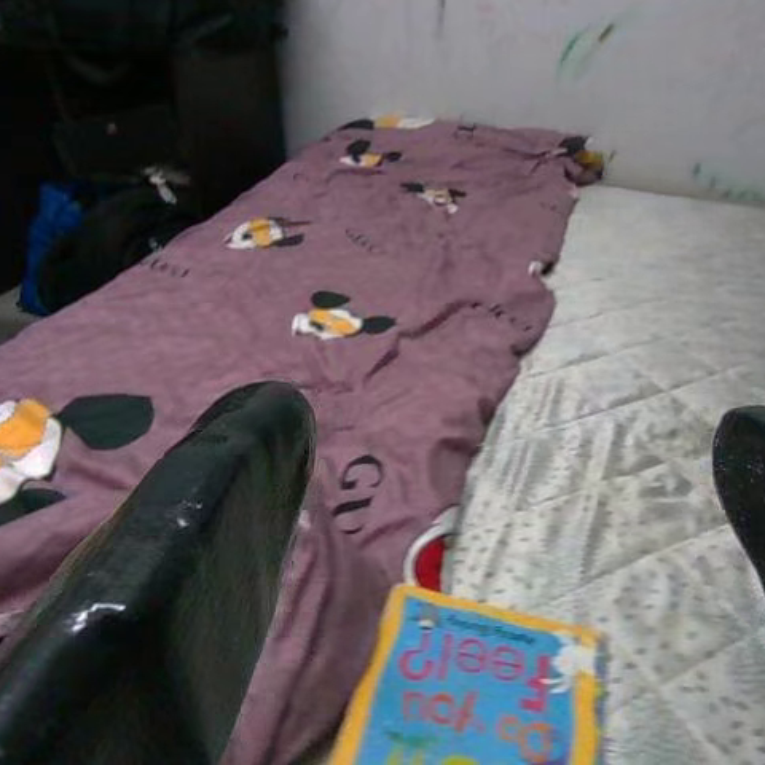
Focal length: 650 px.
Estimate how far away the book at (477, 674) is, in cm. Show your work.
Actual size ≈ 16.1 cm
Edge pixels: (365, 674), (596, 674)
Apparent size = 596 - 365 = 231 px
Distance from the camera = focal length * actual size / apparent size = 650 * 16.1 / 231 = 45.3 cm
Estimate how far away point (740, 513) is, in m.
0.09
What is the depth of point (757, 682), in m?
0.46
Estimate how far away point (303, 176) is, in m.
1.22
